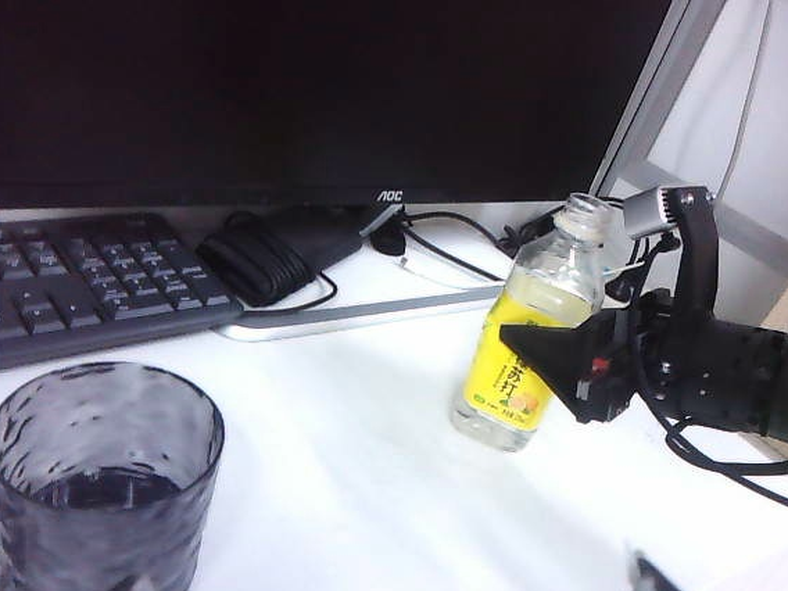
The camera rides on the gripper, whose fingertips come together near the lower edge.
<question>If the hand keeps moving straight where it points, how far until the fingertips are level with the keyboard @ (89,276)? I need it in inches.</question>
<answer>12.0 in.</answer>
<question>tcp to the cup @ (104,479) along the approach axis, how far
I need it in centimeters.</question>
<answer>12.4 cm.</answer>
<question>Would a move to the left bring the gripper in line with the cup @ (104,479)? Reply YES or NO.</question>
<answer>YES.</answer>
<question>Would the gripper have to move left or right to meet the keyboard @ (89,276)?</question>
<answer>Left.</answer>
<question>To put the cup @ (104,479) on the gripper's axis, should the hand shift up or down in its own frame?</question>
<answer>Down.</answer>
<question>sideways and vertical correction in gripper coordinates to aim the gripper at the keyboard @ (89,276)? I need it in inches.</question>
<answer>Left 8.8 in / down 3.3 in.</answer>
